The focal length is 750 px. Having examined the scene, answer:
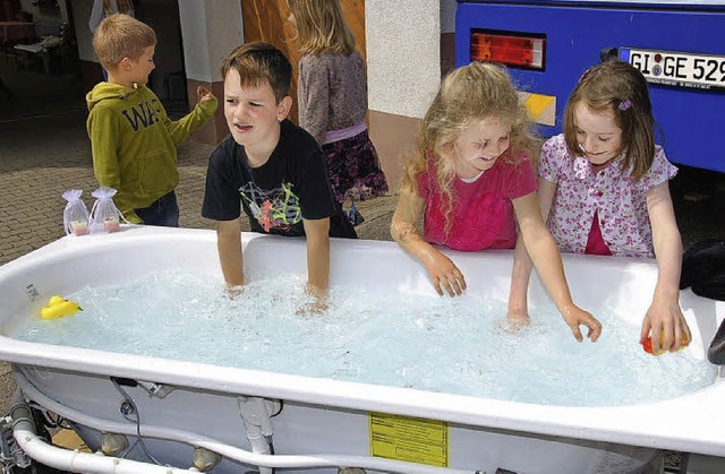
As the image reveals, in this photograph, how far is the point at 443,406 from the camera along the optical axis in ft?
5.43

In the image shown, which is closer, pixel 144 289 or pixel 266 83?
pixel 266 83

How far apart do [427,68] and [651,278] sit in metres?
2.68

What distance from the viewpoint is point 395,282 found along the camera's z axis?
2.76 meters

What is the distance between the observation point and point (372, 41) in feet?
16.7

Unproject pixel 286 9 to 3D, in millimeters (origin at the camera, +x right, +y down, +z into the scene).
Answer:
(-620, -1847, 6066)

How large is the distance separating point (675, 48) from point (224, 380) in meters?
2.05

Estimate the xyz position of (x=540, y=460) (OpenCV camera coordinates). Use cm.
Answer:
(44, 55, 185)

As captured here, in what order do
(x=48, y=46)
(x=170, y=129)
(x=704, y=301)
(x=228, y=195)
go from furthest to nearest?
(x=48, y=46)
(x=170, y=129)
(x=228, y=195)
(x=704, y=301)

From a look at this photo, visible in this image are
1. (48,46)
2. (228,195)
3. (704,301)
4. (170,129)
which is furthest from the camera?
(48,46)

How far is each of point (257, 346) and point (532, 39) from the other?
5.90 feet

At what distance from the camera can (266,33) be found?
641cm

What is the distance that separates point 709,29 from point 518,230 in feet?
3.28

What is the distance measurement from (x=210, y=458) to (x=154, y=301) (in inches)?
38.2

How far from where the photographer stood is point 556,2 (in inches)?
124

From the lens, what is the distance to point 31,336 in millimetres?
2527

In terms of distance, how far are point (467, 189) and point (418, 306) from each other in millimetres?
487

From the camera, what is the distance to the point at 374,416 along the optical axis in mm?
1860

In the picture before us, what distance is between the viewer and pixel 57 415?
7.77 feet

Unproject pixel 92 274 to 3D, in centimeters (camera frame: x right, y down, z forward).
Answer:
(-104, 14, 287)

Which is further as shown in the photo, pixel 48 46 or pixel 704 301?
pixel 48 46

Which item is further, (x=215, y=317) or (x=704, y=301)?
(x=215, y=317)

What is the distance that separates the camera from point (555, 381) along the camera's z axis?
7.32ft
